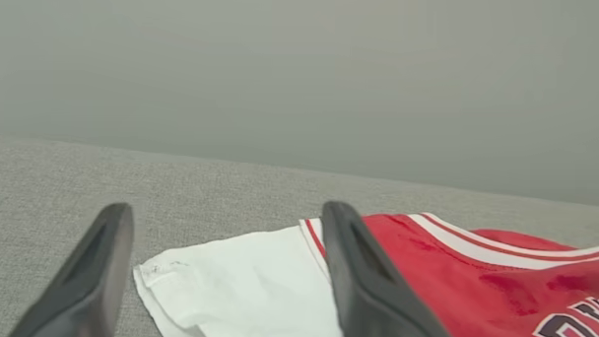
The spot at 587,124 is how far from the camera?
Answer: 699mm
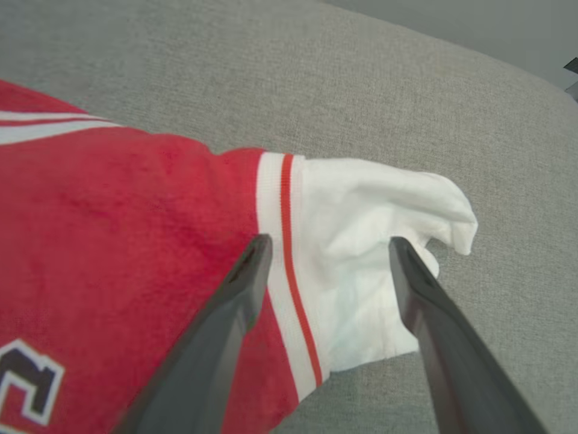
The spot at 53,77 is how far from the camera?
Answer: 173mm
